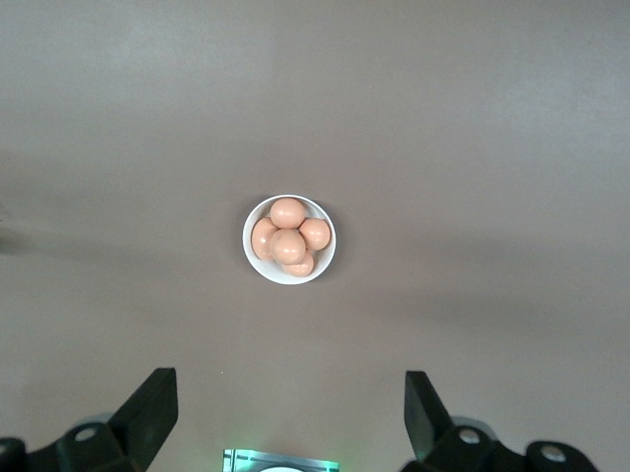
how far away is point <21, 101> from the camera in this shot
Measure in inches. 20.2 inches
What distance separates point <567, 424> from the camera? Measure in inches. 23.8 inches
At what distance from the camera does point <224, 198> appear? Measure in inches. 21.1 inches
